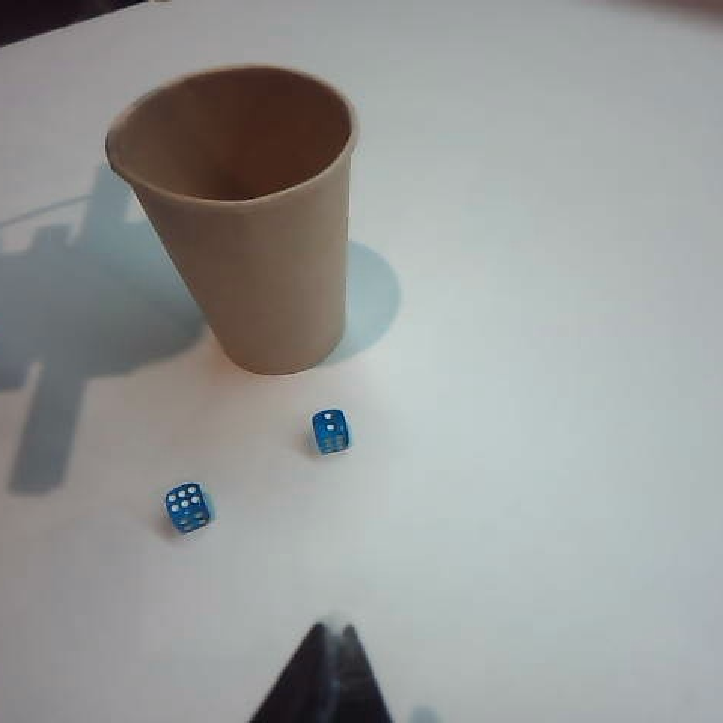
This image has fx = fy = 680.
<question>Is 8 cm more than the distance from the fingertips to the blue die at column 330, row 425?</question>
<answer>No</answer>
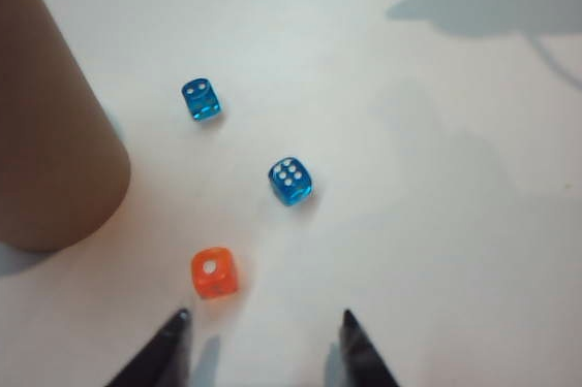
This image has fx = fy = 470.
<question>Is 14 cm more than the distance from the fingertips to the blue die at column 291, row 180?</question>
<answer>Yes</answer>
